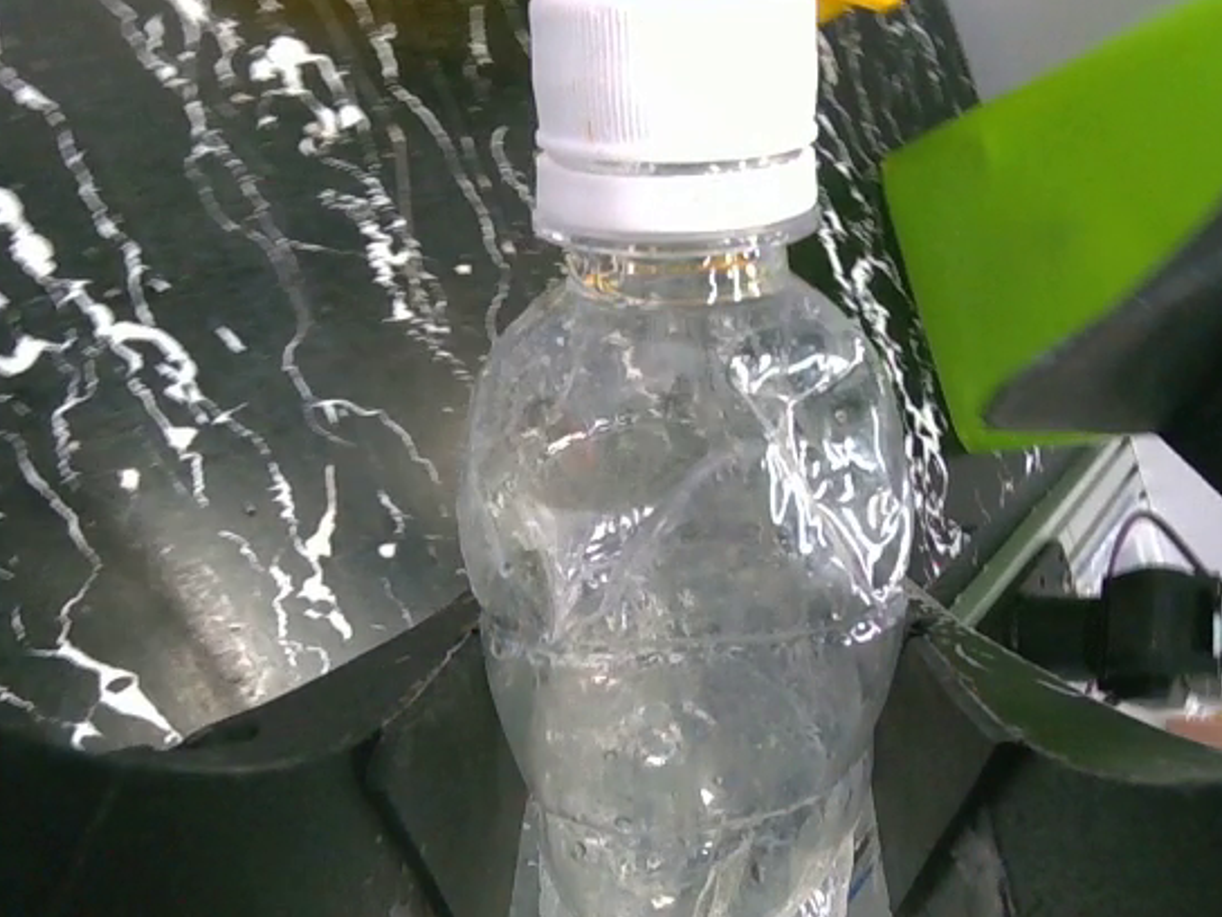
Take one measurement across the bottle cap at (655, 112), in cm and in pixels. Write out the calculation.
Real size ≈ 2.9 cm
Endpoints: (537, 112), (814, 112)
Size in pixels = 814 - 537 = 277 px
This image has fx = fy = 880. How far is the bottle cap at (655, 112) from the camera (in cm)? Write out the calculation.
Depth = focal length · real size / size in pixels = 880 · 2.9 / 277 = 9.2 cm
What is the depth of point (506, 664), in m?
0.10
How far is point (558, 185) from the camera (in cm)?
9.4
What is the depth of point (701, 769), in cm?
10.0
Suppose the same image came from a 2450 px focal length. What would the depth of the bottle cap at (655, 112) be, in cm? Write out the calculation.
Depth = focal length · real size / size in pixels = 2450 · 2.9 / 277 = 25.6 cm
